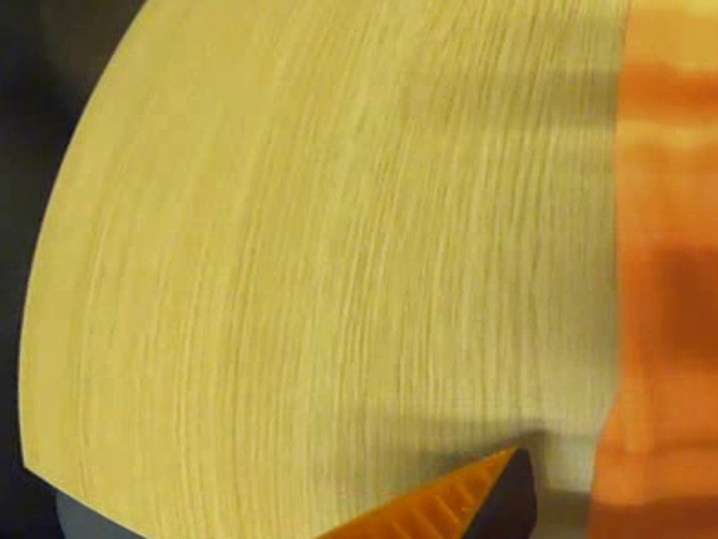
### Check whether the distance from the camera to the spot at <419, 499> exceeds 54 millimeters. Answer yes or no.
Yes

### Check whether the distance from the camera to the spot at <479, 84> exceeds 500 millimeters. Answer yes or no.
No

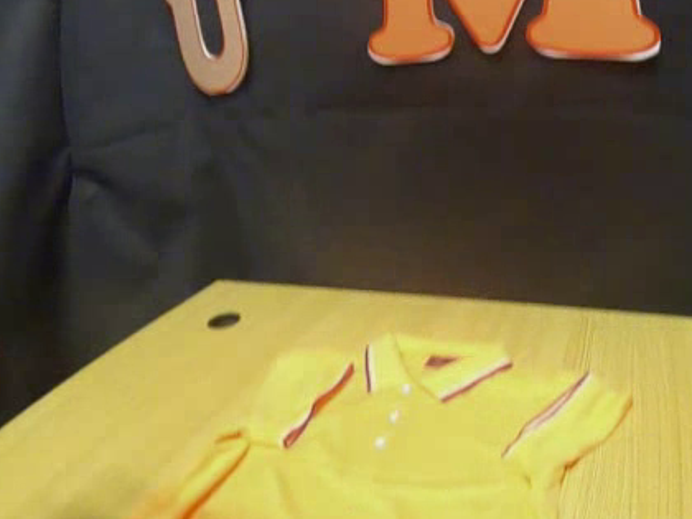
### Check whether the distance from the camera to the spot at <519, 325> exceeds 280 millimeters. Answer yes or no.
Yes

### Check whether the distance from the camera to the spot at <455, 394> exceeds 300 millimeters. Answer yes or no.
Yes

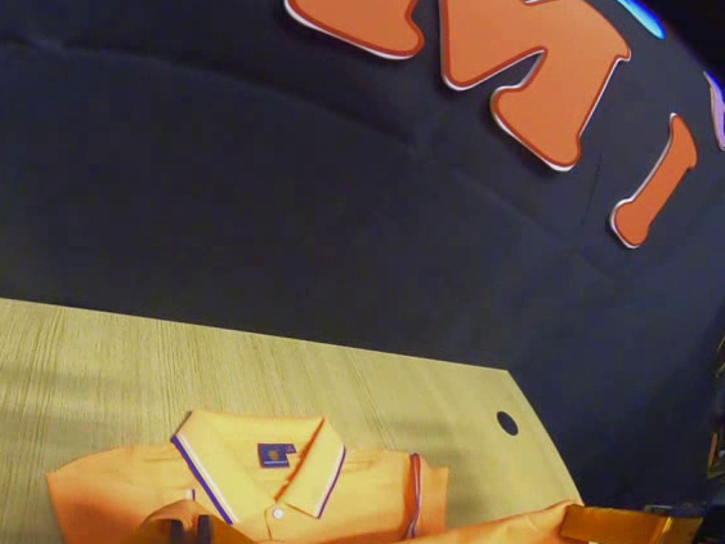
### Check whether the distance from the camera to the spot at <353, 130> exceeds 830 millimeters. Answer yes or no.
No

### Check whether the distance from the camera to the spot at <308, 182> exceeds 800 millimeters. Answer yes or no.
No

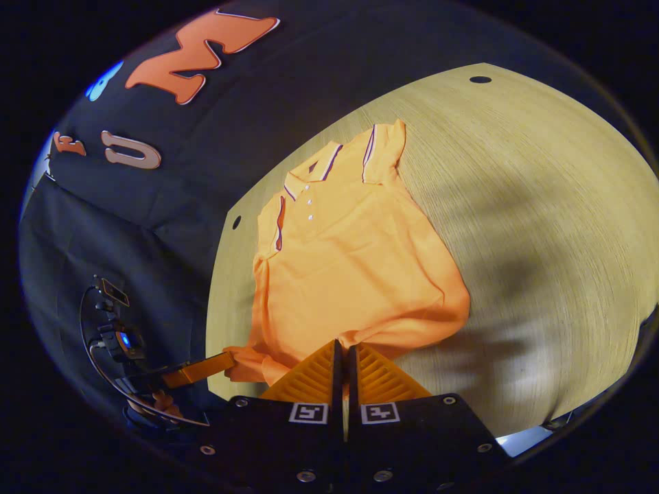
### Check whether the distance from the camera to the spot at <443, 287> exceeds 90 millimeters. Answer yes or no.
Yes

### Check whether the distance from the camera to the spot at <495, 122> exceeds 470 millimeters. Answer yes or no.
No

